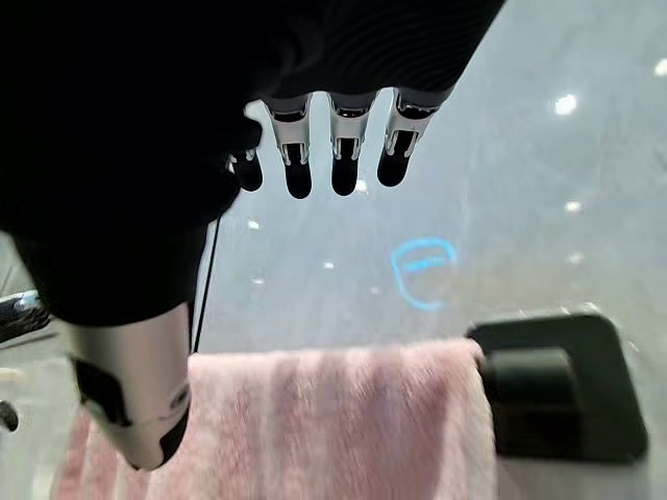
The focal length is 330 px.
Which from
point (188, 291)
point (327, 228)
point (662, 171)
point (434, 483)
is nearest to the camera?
point (188, 291)

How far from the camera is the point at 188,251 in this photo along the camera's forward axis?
0.211 ft

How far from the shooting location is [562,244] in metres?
0.23

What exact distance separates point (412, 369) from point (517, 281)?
11.0 cm

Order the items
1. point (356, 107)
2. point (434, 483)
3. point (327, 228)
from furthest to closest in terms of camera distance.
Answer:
1. point (327, 228)
2. point (434, 483)
3. point (356, 107)

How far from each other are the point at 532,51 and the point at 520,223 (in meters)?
0.17

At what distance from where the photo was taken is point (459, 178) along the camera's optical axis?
0.996 feet

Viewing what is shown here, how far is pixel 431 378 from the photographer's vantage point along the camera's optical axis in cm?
18.8

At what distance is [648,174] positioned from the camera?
216mm

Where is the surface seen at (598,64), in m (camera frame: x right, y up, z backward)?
(0.225, 0.162, -0.261)

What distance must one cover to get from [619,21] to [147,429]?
41.6 cm

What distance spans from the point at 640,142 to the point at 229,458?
377 millimetres

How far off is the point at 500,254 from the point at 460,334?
0.228ft

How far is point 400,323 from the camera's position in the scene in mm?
282

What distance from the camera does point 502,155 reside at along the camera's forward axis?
0.28 metres

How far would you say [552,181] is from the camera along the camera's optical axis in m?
0.25

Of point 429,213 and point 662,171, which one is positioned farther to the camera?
point 429,213

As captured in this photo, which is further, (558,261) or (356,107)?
(558,261)

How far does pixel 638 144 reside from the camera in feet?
0.74

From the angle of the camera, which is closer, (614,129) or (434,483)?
(434,483)

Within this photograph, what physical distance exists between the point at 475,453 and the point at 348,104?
0.18 metres

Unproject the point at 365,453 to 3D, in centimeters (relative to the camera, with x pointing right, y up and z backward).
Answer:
(2.8, -11.2, -19.7)

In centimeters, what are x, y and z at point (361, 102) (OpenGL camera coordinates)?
(1.6, 6.2, -12.5)
